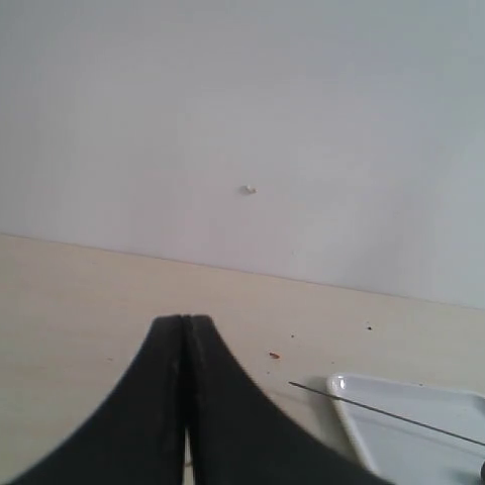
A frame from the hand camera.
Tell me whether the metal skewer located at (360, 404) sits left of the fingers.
Nope
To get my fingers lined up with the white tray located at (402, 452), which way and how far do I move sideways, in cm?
Around 19.5 cm right.
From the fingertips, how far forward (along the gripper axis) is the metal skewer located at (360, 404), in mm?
Around 292 mm to go.
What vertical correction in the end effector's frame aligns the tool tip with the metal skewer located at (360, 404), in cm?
Move 26.7 cm down.
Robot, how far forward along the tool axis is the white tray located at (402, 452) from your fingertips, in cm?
That'd be 23.6 cm.
